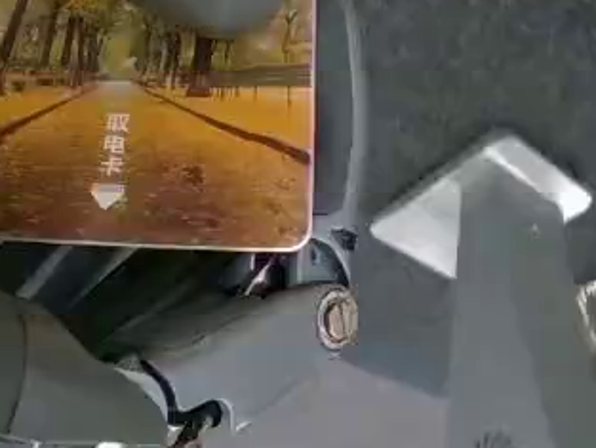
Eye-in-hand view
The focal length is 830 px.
the grey metal stand near (541, 382) depth estimate: 1.17 metres
measured distance the spot at (579, 353) to the grey metal stand near (541, 382): 0.09 metres
depth reading for the spot at (425, 224): 1.54 metres
